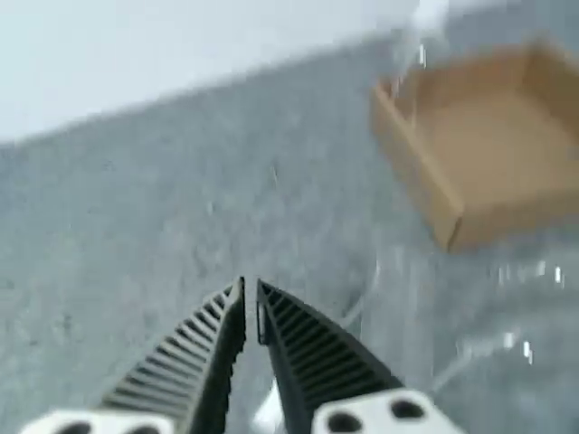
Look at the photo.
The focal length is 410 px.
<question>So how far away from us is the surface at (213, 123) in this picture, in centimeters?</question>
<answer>Roughly 45.3 centimeters from the viewpoint.</answer>
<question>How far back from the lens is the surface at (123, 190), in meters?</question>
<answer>It's about 0.400 meters away.</answer>
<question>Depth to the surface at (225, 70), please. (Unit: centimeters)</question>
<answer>That's 54.0 centimeters.</answer>
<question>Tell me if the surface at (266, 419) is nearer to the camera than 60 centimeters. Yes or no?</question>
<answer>Yes.</answer>
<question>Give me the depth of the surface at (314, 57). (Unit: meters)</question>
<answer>Around 0.508 meters.</answer>
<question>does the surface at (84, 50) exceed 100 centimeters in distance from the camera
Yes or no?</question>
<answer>No.</answer>
